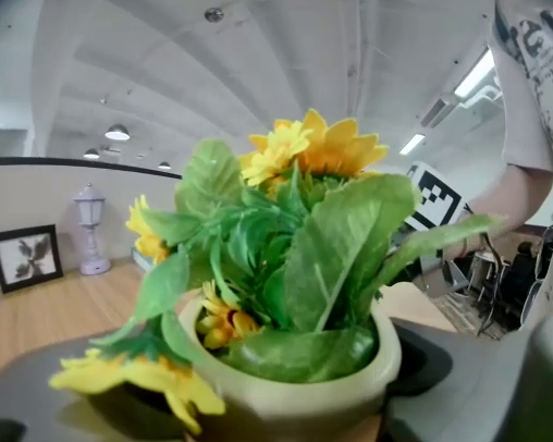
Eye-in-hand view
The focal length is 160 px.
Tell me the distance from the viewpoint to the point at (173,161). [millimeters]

5692 millimeters

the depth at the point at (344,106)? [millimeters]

3342 millimeters

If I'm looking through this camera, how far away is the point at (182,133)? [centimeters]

485.7 centimeters

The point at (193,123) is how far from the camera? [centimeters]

446.8 centimeters

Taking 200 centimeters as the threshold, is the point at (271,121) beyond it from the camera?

yes

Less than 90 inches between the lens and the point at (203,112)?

no

